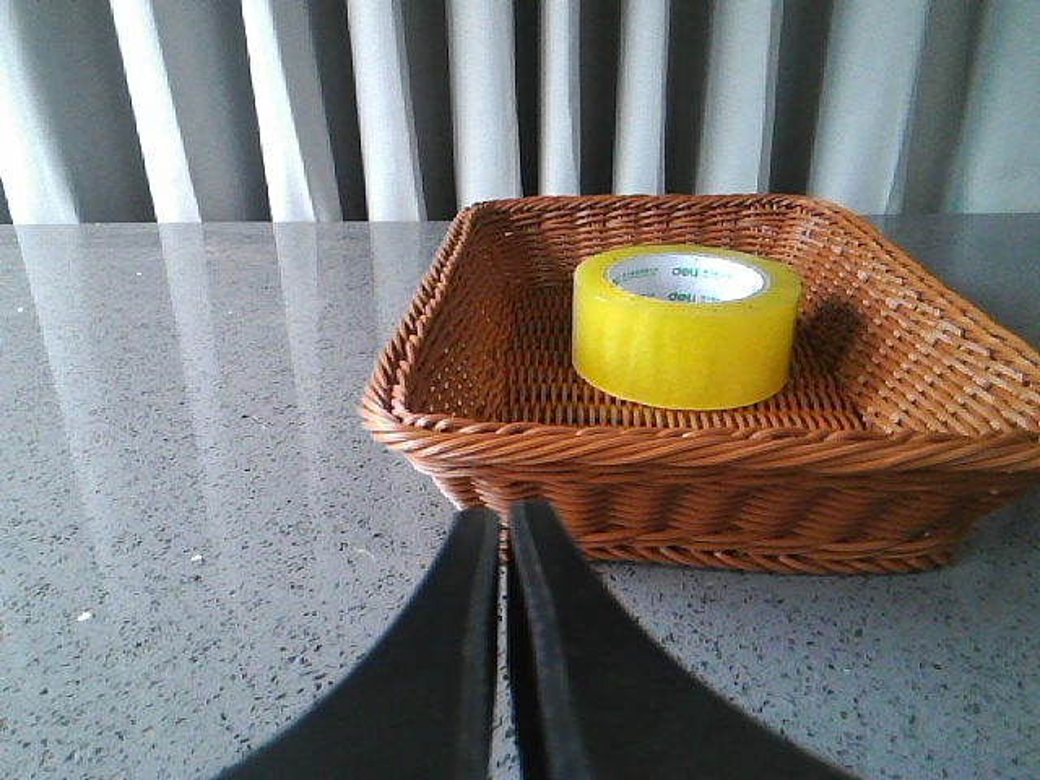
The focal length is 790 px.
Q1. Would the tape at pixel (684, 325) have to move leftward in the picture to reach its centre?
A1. yes

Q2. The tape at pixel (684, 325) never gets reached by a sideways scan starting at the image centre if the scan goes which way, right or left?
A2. left

